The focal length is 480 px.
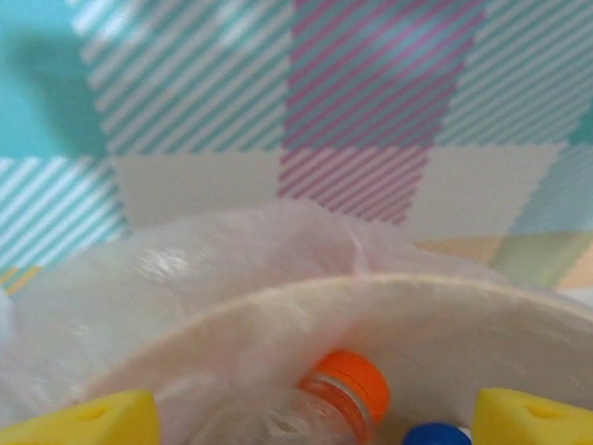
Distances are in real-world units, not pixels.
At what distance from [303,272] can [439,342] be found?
0.067 m

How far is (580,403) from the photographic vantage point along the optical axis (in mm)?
168

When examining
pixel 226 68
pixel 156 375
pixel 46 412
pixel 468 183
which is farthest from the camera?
pixel 468 183

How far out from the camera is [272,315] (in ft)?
0.486

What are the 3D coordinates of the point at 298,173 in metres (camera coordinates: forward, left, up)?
(0.270, -0.001, 0.027)

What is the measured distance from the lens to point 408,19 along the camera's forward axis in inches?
8.22

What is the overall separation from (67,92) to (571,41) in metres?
0.238

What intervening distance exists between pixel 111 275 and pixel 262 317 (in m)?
0.045

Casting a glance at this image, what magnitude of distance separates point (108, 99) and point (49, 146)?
41mm

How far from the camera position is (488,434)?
84 mm

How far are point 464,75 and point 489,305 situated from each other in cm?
13.0

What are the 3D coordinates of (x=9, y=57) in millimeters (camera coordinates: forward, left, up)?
(196, 116, 67)

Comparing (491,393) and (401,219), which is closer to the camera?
(491,393)

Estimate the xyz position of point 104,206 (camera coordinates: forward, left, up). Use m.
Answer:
(0.266, 0.106, 0.009)

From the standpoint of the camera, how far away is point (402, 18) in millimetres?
208

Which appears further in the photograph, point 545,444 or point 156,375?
point 156,375

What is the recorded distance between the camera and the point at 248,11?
0.196 metres

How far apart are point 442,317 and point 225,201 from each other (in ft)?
0.502

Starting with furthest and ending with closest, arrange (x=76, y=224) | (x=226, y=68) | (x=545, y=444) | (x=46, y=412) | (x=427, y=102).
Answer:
(x=76, y=224) > (x=427, y=102) > (x=226, y=68) > (x=46, y=412) > (x=545, y=444)

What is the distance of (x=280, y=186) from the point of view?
0.906 ft

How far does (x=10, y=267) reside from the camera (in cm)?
29.2

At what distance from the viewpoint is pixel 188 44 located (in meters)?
0.203

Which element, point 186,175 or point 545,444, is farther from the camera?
point 186,175
